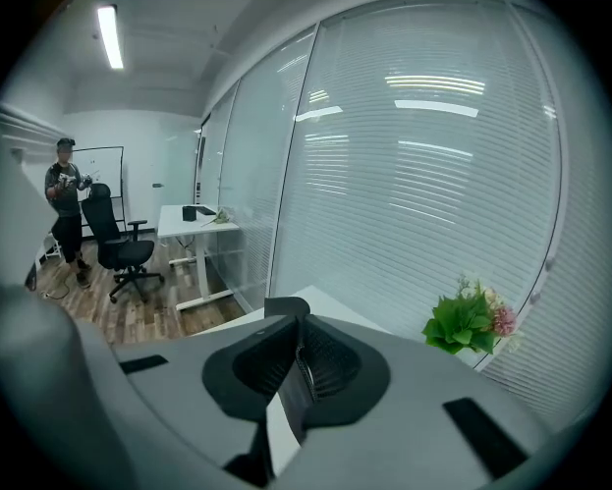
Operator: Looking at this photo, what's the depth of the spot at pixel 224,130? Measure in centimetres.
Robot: roughly 134.2 centimetres
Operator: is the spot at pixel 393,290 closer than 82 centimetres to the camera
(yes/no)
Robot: yes
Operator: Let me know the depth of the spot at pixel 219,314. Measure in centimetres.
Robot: roughly 123.3 centimetres
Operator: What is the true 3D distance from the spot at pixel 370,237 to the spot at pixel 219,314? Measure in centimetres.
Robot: roughly 145.8 centimetres
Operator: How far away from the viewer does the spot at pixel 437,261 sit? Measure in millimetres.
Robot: roughly 377 millimetres
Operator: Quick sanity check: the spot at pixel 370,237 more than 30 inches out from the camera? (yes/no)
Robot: no
